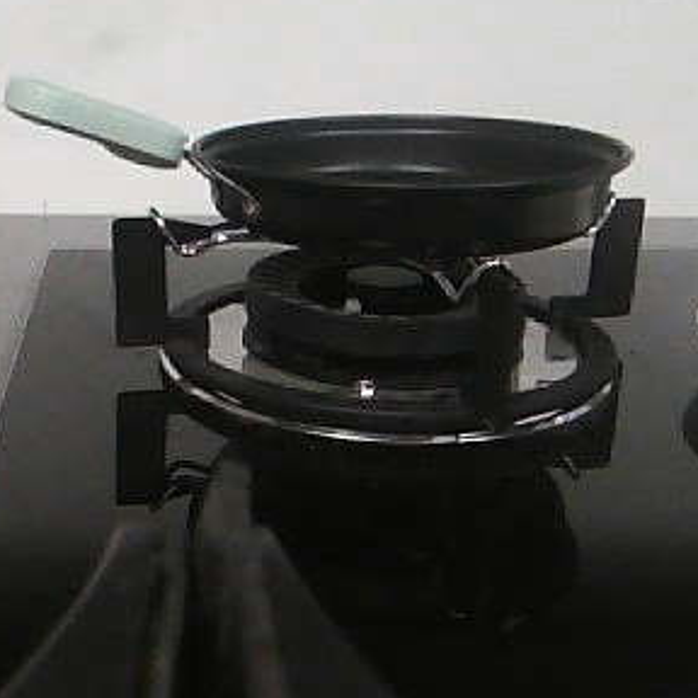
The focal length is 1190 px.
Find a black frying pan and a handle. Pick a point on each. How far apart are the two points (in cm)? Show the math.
Black frying pan: at (524, 204), depth ≈ 37.4 cm
Handle: at (136, 136), depth ≈ 38.1 cm
Difference across the image ≈ 12.4 cm
Depth difference = 38.1 - 37.4 = 0.7 cm
Straight-line distance = sqrt(difference across the image^2 + depth difference^2) = sqrt(12.4^2 + 0.7^2) = 12.4 cm
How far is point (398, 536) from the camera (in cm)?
34.0
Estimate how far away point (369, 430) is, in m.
0.40
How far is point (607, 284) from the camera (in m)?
0.49
